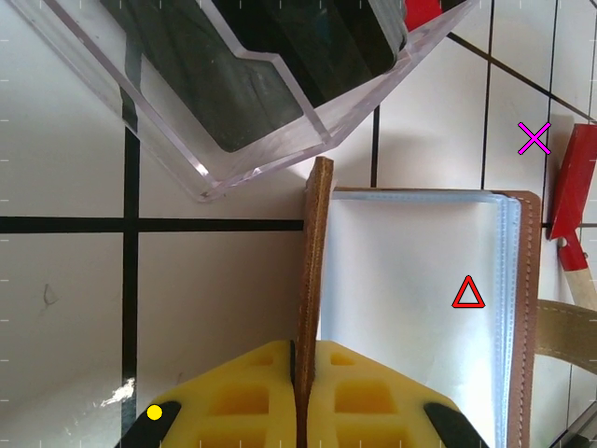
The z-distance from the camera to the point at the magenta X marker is 27 centimeters.
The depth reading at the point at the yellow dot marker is 6 centimeters.
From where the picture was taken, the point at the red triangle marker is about 13 centimeters away.
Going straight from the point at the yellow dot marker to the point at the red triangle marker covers 11 centimeters.
